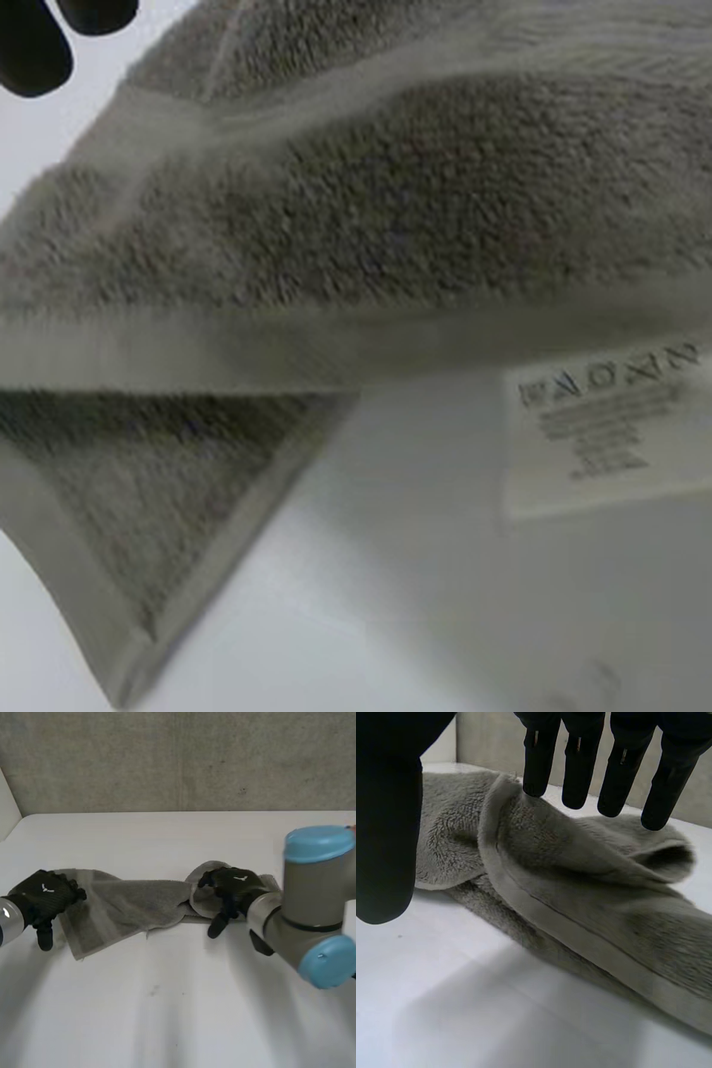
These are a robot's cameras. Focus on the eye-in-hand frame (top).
Depth-wise, the surface at (3,500) exceeds the surface at (519,591) by 7 cm.
The white label at (617,429) and the surface at (450,658) are 5 cm apart.
From the lens, the surface at (450,658) is about 18 cm away.
Comparing how far the surface at (206,588) and the surface at (459,632) are from the camera, the nearer is the surface at (459,632).
The camera depth at the white label at (617,429) is 18 cm.
The range from the camera to the surface at (163,457) is 24 cm.
The depth of the surface at (197,669) is 22 cm.
